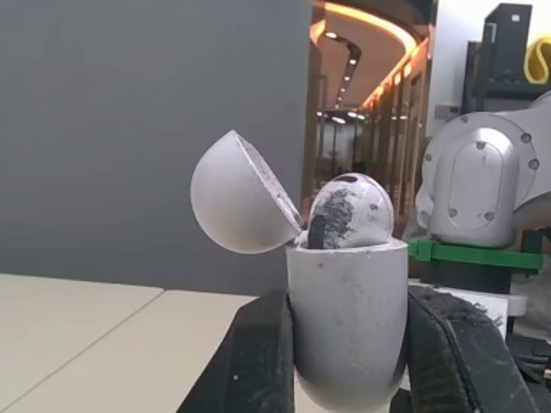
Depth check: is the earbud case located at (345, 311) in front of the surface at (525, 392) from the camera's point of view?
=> no
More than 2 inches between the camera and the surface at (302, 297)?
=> yes
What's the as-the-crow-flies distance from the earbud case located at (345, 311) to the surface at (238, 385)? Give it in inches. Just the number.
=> 0.9
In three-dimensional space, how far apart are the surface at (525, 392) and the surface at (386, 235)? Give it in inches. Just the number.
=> 1.4
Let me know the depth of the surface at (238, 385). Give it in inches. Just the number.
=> 2.7
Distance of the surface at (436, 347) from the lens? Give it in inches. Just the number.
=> 2.9
